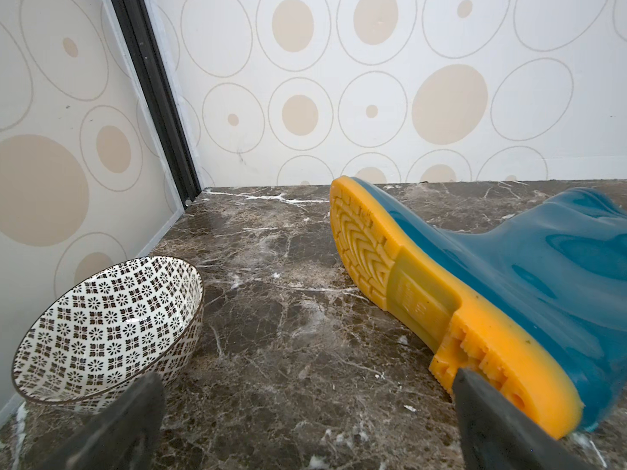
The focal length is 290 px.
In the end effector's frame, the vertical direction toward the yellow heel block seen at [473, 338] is down.
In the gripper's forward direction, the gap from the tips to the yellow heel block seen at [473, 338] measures 58 millimetres.
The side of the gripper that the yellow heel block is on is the right.
